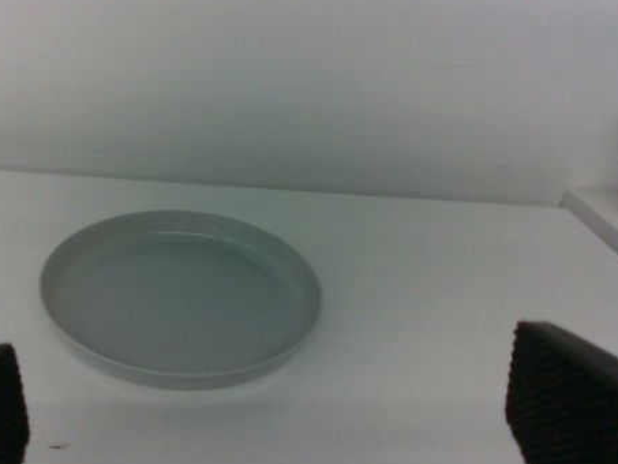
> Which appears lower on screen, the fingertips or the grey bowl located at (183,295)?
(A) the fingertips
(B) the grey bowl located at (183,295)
A
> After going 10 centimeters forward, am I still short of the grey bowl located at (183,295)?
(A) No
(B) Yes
B
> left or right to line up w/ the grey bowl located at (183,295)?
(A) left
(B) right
A
